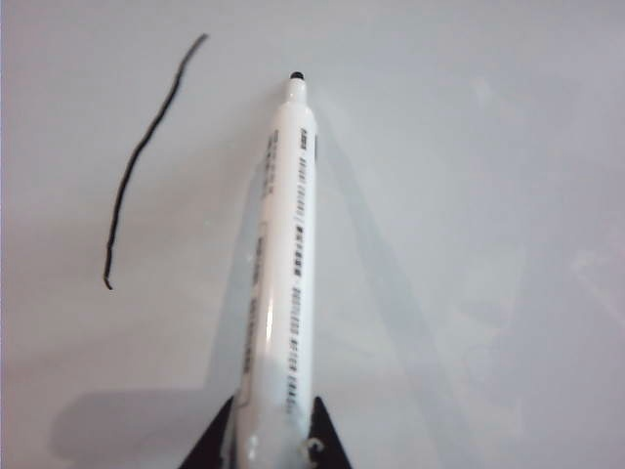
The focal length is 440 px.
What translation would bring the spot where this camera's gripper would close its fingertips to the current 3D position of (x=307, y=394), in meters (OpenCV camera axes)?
(0.007, -0.002, 0.002)

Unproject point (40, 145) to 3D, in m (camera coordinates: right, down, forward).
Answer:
(-0.122, -0.039, 0.197)

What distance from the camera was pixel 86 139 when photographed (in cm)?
19.0

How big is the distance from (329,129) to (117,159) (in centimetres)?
9.2

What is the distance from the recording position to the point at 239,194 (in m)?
0.19

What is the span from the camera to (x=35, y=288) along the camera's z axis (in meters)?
0.22

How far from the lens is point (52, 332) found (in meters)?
0.22

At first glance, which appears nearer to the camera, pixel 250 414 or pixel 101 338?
pixel 250 414

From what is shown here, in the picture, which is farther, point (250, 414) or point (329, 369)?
point (329, 369)

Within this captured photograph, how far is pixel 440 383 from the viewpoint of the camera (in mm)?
184

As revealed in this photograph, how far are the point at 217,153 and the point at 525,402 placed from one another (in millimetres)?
161

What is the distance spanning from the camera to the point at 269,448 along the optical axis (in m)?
0.08

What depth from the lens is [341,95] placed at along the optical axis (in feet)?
0.55

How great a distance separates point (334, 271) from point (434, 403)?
0.227ft

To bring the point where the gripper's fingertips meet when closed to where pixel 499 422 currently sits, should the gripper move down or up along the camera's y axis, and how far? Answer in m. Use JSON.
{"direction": "down", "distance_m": 0.041}

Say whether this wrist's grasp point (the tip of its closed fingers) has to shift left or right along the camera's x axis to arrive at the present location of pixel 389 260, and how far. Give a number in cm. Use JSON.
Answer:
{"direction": "right", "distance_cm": 3.8}

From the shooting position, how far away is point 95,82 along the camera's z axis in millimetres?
183

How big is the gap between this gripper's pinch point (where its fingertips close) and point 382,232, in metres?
0.10

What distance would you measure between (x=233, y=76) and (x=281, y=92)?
0.80 inches

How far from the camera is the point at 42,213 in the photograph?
0.21 m

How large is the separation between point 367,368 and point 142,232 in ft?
0.38

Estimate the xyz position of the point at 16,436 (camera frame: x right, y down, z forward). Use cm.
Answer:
(-16.4, 11.0, 24.0)

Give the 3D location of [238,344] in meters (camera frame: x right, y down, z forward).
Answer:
(-0.036, 0.050, 0.200)

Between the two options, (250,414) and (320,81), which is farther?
(320,81)

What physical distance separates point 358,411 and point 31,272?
169 mm
